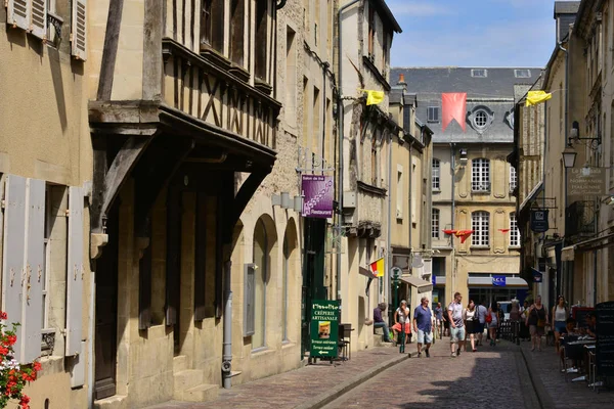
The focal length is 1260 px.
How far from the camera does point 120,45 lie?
13555 millimetres

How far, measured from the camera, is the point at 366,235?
118ft

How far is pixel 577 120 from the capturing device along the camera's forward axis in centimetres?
4034

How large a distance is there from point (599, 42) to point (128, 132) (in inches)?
914

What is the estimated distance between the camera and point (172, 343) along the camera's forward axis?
56.6 feet

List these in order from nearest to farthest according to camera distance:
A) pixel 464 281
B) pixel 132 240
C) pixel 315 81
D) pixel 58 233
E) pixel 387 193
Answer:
1. pixel 58 233
2. pixel 132 240
3. pixel 315 81
4. pixel 387 193
5. pixel 464 281

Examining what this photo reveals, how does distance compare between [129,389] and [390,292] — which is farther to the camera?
[390,292]

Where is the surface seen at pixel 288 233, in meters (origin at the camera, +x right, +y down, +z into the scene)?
(-0.38, 0.58, 25.33)

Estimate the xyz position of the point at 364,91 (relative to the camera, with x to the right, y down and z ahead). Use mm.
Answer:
(1523, -2979, 33312)

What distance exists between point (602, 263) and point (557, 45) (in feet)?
44.3

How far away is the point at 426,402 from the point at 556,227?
92.3 feet

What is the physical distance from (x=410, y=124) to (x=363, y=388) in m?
28.6

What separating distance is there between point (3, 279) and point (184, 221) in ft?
23.7

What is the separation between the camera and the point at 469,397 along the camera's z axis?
20.0m

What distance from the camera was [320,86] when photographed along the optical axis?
28.6m

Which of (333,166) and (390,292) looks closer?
(333,166)

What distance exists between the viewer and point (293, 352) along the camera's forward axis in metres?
24.9

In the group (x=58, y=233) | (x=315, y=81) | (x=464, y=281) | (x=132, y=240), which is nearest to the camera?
(x=58, y=233)

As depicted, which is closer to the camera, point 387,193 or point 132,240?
point 132,240

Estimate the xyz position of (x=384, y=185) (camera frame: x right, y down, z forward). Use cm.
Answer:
(248, -61, 4053)

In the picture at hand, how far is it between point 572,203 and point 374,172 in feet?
21.1

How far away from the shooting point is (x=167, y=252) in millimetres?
17062

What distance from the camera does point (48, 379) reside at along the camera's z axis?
12.4 meters
